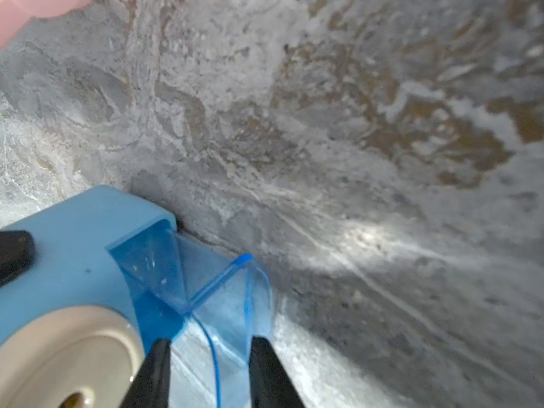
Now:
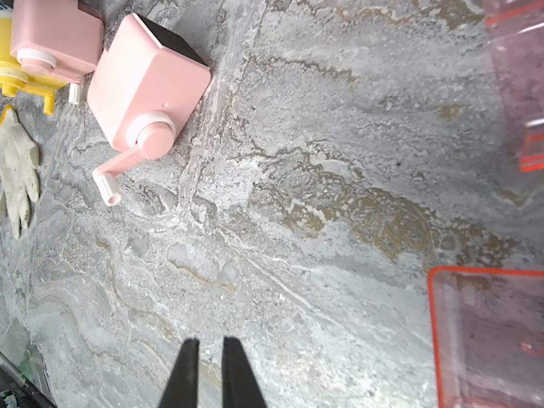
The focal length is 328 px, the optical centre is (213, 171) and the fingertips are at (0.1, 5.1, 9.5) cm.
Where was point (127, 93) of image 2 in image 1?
out of view
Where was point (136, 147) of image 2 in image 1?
out of view
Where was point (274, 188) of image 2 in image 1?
[344, 57]
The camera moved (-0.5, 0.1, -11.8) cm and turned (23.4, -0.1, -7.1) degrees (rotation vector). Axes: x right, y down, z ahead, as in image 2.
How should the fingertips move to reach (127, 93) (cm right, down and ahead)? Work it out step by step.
Same point in image 1: out of view, so can't triangulate
Depth by eye ≈ 22.0 cm
Right of the camera ≈ -5.8 cm
Down from the camera ≈ -4.9 cm
Offset = (right, down, depth) - fingertips = (-5.8, -4.9, 22.0) - (0.1, 5.1, 9.5) = (-5.9, -10.0, 12.5) cm
Would closing now pinch that exact spot? no
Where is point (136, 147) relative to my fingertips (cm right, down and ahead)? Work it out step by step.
Same point in image 1: out of view, so can't triangulate
Depth by eye ≈ 23.0 cm
Right of the camera ≈ -5.4 cm
Down from the camera ≈ -1.5 cm
Offset = (right, down, depth) - fingertips = (-5.4, -1.5, 23.0) - (0.1, 5.1, 9.5) = (-5.5, -6.6, 13.5) cm
Would closing now pinch that exact spot? no
